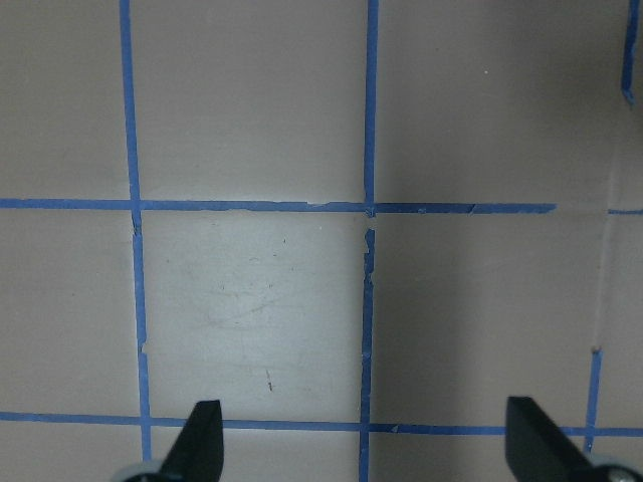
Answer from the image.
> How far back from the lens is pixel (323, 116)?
0.458 m
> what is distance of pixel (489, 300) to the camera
0.481 m
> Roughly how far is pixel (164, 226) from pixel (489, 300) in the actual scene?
0.344 m
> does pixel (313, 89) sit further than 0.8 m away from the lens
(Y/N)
N
